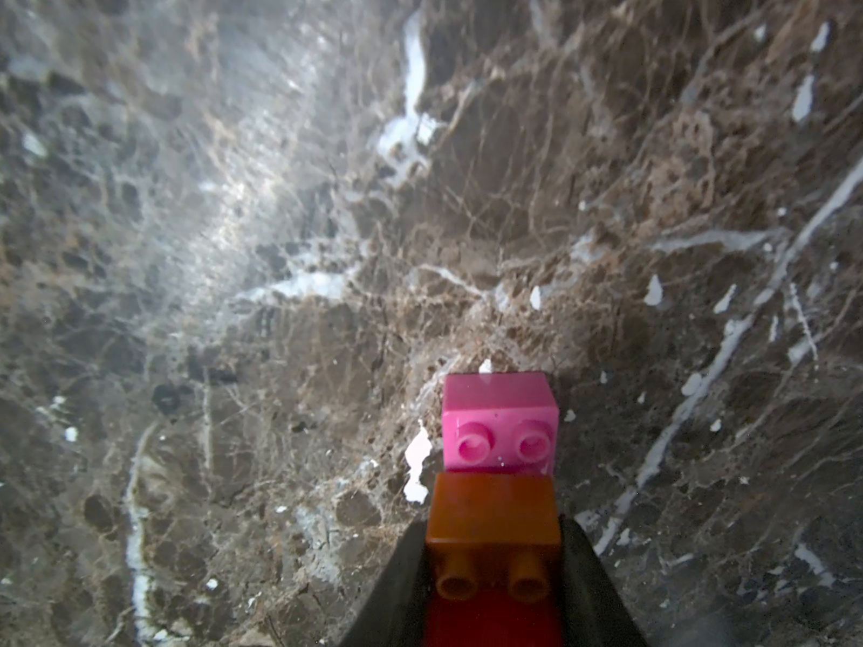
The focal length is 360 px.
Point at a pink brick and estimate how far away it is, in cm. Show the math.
Location: (500, 414)
Opposite edges: (442, 419), (557, 424)
Apparent size = √((557 − 442)² + (424 − 419)²) = 115 px
Physical size ≈ 2.9 cm
Depth = focal length × physical size ÷ apparent size = 360 × 2.9 ÷ 115 = 9.1 cm
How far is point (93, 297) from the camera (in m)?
0.097
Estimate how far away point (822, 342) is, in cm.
11.9
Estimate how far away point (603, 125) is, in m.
0.089
